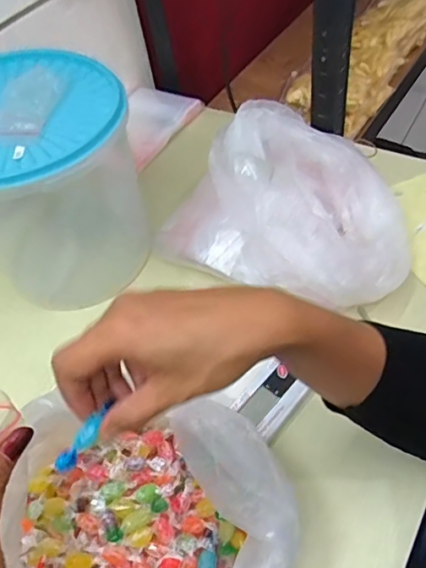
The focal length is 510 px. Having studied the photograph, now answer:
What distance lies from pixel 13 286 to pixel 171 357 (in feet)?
1.247

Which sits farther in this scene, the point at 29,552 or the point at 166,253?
the point at 166,253

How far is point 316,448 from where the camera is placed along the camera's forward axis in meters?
0.441

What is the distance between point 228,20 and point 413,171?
32.4cm

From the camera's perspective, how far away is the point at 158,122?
0.767 m

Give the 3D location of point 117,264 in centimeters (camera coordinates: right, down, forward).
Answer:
(-11.0, -2.1, 61.5)

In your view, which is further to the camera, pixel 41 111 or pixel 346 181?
pixel 346 181

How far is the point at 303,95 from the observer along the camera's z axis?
0.808m

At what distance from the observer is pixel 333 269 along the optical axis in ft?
1.648

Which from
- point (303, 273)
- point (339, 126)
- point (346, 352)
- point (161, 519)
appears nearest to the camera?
point (346, 352)

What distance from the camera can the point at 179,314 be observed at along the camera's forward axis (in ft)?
0.919

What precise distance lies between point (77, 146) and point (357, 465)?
1.237 ft

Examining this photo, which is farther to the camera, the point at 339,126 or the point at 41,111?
the point at 339,126

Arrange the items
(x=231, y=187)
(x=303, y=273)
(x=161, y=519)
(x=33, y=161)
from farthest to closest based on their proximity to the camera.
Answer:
1. (x=231, y=187)
2. (x=303, y=273)
3. (x=33, y=161)
4. (x=161, y=519)

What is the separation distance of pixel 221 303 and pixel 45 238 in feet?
1.180

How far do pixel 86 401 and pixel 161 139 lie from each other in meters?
0.515

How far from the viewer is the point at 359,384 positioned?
12.69 inches

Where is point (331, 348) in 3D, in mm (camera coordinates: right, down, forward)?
(71, 39, 299)

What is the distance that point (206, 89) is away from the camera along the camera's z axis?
83.8 cm

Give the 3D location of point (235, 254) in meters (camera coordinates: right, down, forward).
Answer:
(0.026, -0.031, 0.570)

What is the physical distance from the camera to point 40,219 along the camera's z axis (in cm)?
57.7

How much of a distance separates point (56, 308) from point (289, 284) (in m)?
0.275

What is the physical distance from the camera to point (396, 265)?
52.7 cm
